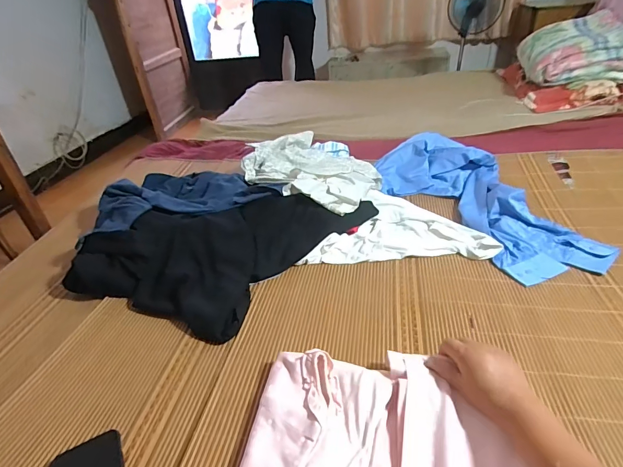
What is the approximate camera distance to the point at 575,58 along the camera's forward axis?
56.48 inches

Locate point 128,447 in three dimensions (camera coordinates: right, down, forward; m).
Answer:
(-0.234, 0.273, 0.489)

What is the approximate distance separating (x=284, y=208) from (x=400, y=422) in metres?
0.53

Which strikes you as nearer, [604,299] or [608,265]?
[604,299]

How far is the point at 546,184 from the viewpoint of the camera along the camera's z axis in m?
1.00

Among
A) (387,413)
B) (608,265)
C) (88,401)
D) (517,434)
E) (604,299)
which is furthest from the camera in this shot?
(608,265)

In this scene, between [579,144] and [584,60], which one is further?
[584,60]

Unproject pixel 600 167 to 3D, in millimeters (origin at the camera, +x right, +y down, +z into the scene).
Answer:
(783, -178, 1010)

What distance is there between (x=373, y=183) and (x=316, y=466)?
74.2 cm

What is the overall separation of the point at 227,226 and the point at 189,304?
21.6cm

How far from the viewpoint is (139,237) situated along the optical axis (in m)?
0.75

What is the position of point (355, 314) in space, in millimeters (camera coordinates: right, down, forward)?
(79, 144, 673)

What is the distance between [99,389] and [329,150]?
913mm

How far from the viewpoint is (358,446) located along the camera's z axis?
0.45 m

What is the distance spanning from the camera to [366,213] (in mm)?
875

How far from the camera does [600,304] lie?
651 millimetres

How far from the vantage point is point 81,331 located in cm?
67.3

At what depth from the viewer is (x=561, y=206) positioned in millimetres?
927

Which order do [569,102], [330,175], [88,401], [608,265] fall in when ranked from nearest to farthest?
[88,401] → [608,265] → [330,175] → [569,102]

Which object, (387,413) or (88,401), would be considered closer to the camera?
(387,413)

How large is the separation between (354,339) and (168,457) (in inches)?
12.19

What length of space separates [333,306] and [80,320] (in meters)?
0.47

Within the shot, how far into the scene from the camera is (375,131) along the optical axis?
1609 mm
